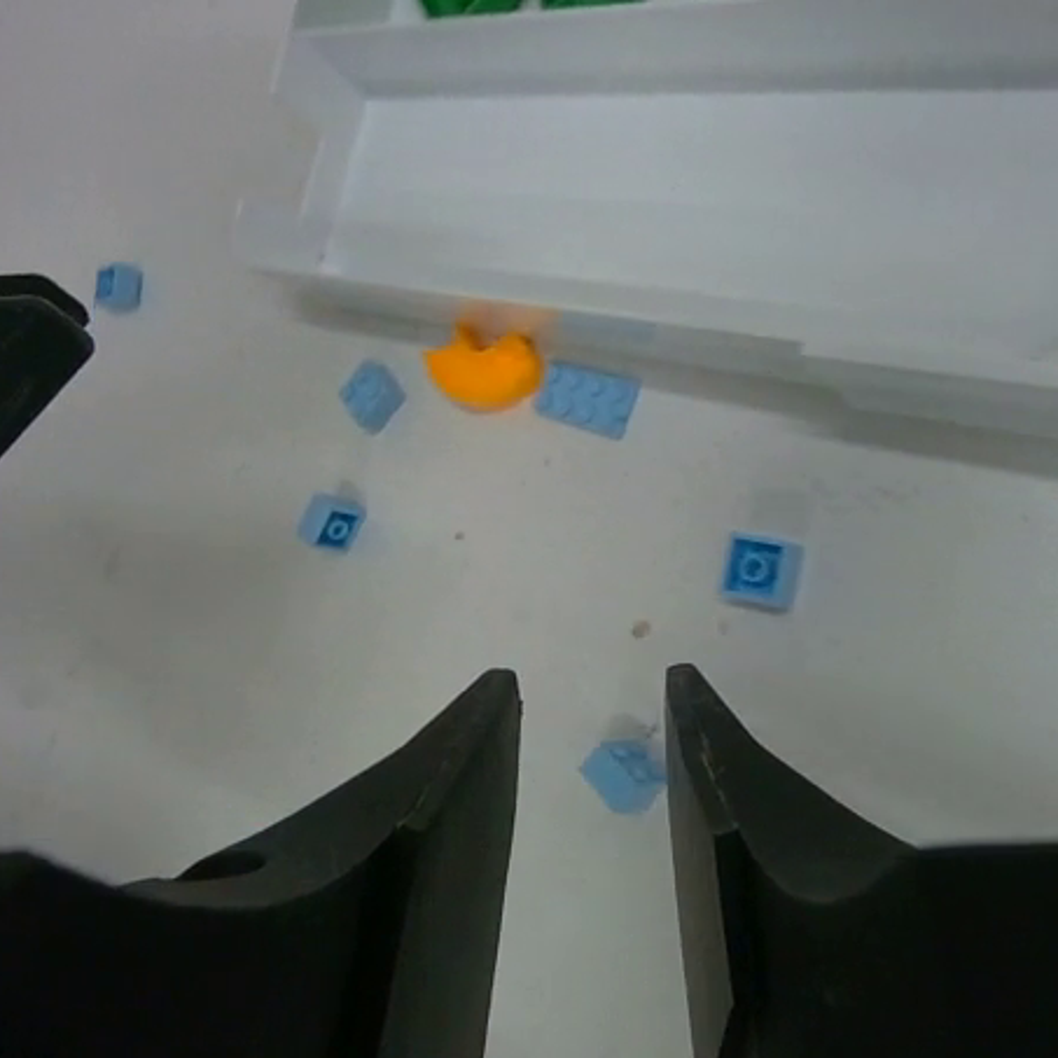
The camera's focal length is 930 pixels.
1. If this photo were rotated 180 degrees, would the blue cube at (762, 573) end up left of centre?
Yes
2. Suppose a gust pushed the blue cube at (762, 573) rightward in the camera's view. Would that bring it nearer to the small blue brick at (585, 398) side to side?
No
